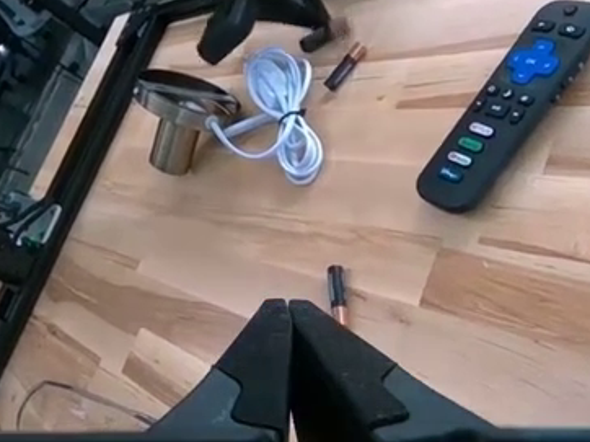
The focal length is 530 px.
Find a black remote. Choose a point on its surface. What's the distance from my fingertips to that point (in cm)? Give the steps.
Where the fingertips would meet: at (293, 321), depth ≈ 10.9 cm
Black remote: at (546, 59), depth ≈ 29.8 cm
Ahead = object depth − fingertip depth = 29.8 − 10.9 = 18.9 cm
Right of the fingertips ≈ 16.2 cm
Down from the fingertips ≈ -11.6 cm
Distance = √(ahead² + right² + down²) = √(18.9² + 16.2² + (-11.6)²) = 27.5 cm
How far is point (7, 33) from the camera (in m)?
2.803
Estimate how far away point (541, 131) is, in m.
0.306
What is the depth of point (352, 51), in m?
0.435
